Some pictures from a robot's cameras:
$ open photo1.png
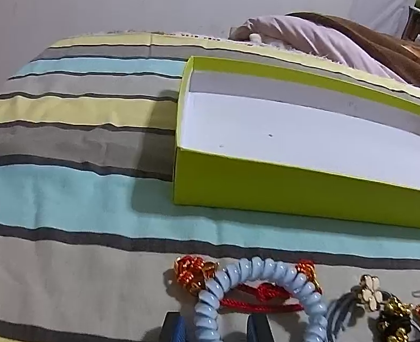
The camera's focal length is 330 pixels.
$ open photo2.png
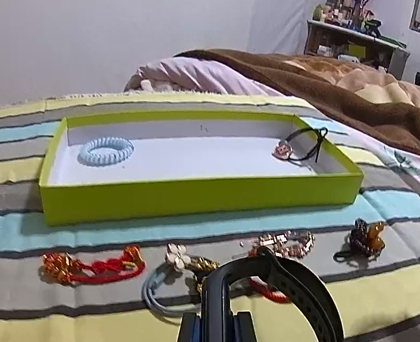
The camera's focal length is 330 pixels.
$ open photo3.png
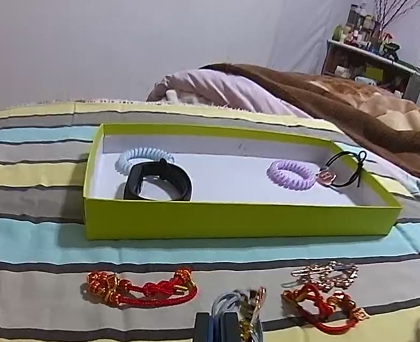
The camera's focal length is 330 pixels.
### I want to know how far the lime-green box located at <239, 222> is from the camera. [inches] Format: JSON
{"answer_in": 9.4}

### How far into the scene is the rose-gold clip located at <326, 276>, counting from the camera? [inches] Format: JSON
{"answer_in": 8.8}

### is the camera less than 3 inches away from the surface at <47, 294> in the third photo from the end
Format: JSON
{"answer": false}

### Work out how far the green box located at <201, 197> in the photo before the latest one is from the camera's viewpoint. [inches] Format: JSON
{"answer_in": 9.8}

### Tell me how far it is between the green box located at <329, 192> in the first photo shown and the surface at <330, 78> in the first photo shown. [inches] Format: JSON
{"answer_in": 6.4}

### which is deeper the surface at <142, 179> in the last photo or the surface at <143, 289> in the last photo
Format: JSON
{"answer": "surface at <142, 179> in the last photo"}

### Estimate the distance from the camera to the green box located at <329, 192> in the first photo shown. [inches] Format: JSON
{"answer_in": 6.5}

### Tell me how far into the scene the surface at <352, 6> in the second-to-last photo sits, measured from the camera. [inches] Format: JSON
{"answer_in": 93.1}

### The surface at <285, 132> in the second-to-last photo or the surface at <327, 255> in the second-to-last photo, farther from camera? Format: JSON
{"answer": "surface at <285, 132> in the second-to-last photo"}

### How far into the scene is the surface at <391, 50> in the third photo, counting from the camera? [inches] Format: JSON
{"answer_in": 87.1}

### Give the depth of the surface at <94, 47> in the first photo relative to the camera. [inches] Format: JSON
{"answer_in": 14.7}

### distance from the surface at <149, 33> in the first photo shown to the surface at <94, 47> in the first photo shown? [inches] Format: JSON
{"answer_in": 3.5}

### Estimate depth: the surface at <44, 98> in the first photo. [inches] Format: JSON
{"answer_in": 10.2}

